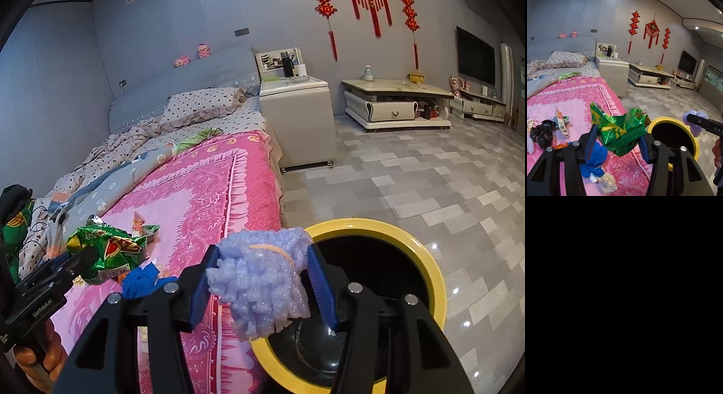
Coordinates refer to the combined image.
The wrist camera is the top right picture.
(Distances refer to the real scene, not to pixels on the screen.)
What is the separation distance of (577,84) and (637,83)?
1671 mm

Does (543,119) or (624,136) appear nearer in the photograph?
(624,136)

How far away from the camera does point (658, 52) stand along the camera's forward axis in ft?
8.697

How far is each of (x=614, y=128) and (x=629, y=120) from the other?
1.9 cm

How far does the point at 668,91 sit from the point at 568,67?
99.82 inches

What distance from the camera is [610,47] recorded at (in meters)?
1.763

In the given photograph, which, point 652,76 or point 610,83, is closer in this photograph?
point 610,83

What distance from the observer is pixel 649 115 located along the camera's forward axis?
4.404 ft

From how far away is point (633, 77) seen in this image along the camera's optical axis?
229.0 cm

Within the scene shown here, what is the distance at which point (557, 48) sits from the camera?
4.499 feet

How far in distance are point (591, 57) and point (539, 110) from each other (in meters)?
1.693

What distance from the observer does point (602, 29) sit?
1795mm

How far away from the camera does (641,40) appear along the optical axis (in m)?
2.268

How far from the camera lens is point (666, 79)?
2.666m

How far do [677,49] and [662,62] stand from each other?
0.964m

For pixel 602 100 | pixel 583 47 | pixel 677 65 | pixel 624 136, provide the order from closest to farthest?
pixel 624 136 < pixel 602 100 < pixel 583 47 < pixel 677 65

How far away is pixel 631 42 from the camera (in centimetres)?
221.0

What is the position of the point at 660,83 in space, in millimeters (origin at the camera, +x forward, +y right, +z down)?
(2534, 1038, -417)

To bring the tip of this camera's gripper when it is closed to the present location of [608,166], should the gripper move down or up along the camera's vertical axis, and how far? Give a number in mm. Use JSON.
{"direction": "down", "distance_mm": 148}

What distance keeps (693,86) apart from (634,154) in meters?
5.145

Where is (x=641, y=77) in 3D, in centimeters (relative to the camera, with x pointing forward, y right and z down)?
(209.8, 37.6, -46.2)

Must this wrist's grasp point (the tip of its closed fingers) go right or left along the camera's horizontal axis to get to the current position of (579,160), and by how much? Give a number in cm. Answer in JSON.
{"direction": "left", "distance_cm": 2.0}

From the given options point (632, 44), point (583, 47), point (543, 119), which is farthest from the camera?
point (632, 44)

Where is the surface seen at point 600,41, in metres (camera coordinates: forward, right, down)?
(1.942, -0.562, -1.411)

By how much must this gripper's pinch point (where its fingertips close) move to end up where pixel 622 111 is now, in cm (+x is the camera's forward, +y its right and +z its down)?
(34.1, 0.3, 2.8)

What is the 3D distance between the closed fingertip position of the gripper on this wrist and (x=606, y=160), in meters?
0.171

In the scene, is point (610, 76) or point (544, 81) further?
point (610, 76)
